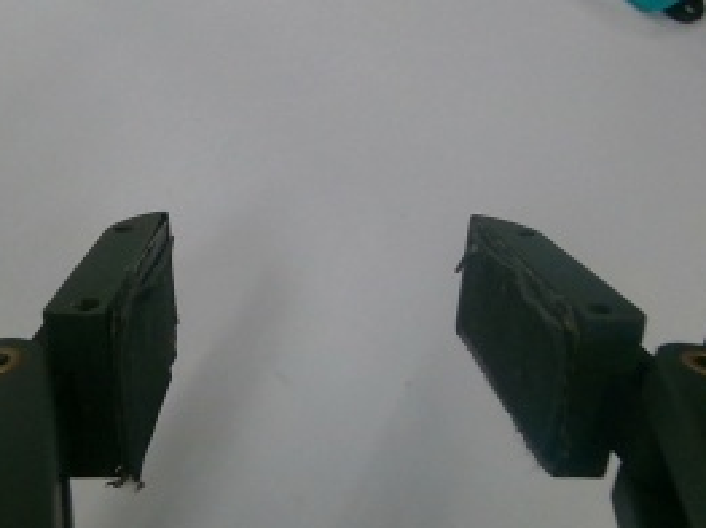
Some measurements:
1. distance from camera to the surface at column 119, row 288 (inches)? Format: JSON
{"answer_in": 3.0}
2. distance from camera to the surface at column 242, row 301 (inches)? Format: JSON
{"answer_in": 6.3}
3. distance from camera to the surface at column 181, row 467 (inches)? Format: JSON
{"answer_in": 5.5}
